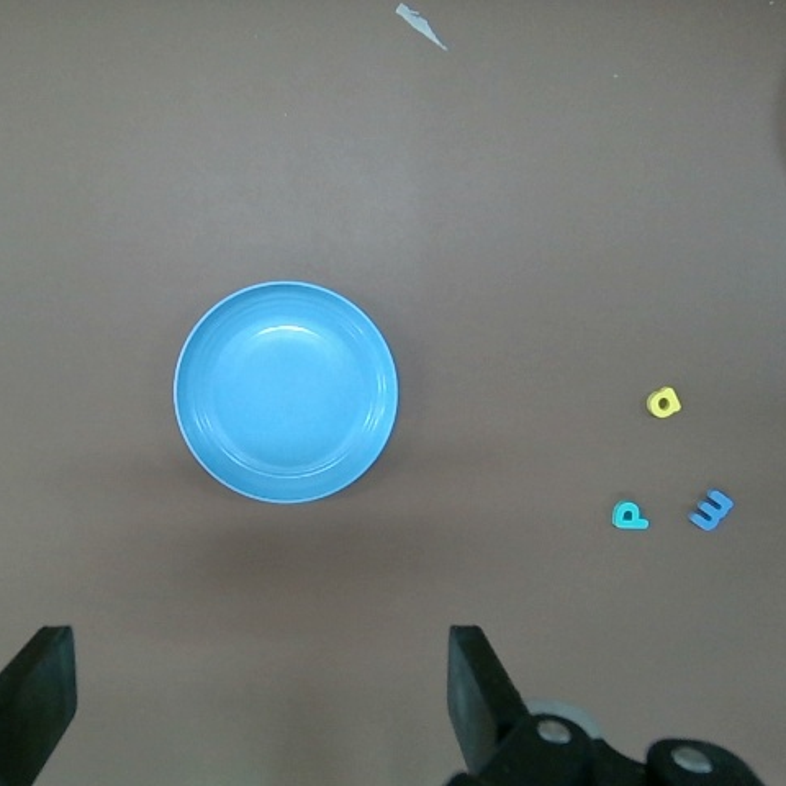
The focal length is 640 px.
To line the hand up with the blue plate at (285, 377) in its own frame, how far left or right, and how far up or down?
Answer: 0.6 centimeters left; 4.6 centimeters up.
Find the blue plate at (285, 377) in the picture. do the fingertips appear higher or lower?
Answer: Lower.
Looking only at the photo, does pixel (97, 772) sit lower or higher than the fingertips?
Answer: Lower.
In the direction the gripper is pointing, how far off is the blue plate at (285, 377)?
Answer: Approximately 41.7 centimeters.
